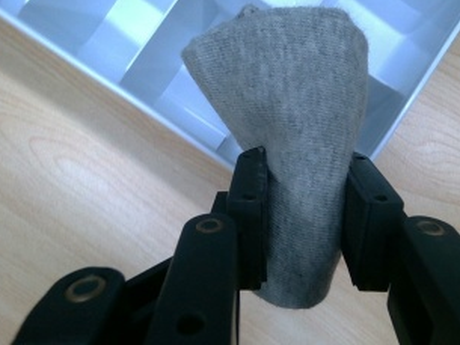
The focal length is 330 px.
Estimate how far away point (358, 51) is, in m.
0.082
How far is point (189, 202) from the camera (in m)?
0.221
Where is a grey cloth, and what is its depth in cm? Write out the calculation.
Position in the image: (278, 62)
Edge pixels: (262, 11), (339, 254)
Span in the image = √((339 − 262)² + (254 − 11)²) = 255 px
Actual span ≈ 6.7 cm
Depth = focal length × actual span / span in the image = 330 × 6.7 / 255 = 8.7 cm
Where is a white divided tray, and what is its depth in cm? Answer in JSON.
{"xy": [119, 27], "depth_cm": 21.9}
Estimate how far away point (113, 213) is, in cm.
22.0
